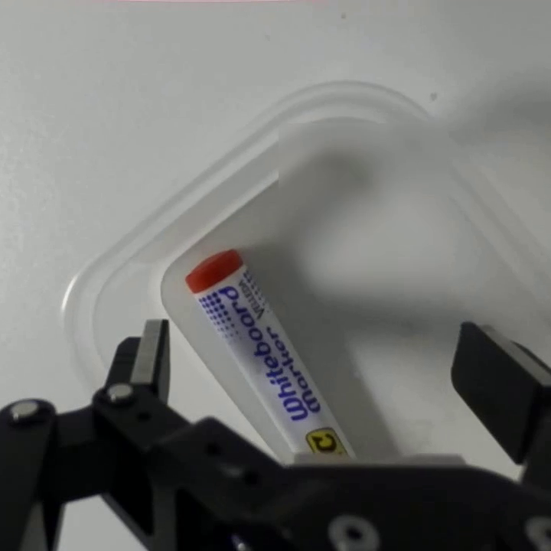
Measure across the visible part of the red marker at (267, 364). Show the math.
Real size ~ 1.7 cm
Endpoints: (247, 376), (294, 349)
Size in the image = sqrt((294 - 247)**2 + (376 - 349)**2) = 54 px
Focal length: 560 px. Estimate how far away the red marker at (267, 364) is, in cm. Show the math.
Distance = focal length * real size / size in the image = 560 * 1.7 / 54 = 17.6 cm
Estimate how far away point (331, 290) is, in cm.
19.1
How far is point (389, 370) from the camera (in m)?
0.194
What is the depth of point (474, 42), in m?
0.171
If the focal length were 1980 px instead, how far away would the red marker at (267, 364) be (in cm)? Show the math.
Distance = focal length * real size / size in the image = 1980 * 1.7 / 54 = 62.3 cm
